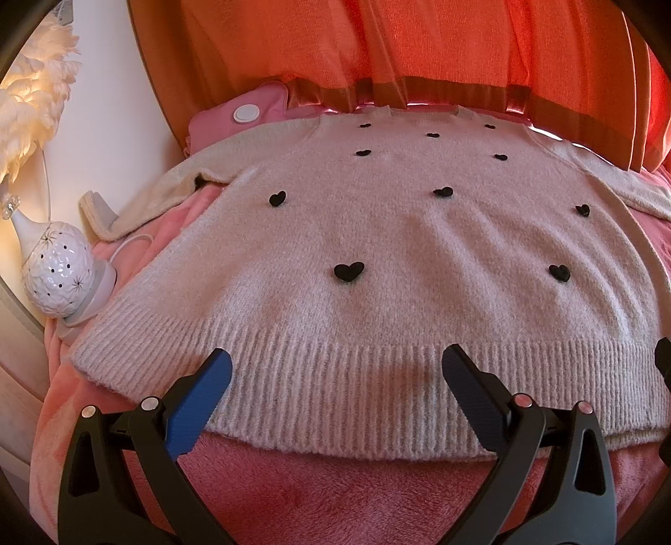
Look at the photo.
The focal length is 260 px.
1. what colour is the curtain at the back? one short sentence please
the curtain is orange-red.
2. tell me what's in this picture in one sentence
a pale pinkish-beige sweater with small black hearts is laid out on a fuzzy pink blanket, with an orange-red curtain behind it, a lamp on the left and dark gripper fingers in front.
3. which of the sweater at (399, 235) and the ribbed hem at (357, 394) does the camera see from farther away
The sweater is farther.
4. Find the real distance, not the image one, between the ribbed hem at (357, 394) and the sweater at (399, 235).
About 11.8 cm apart.
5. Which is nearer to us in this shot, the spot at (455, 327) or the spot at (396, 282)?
Pretty sure it's the spot at (455, 327).
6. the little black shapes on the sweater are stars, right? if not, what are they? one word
hearts
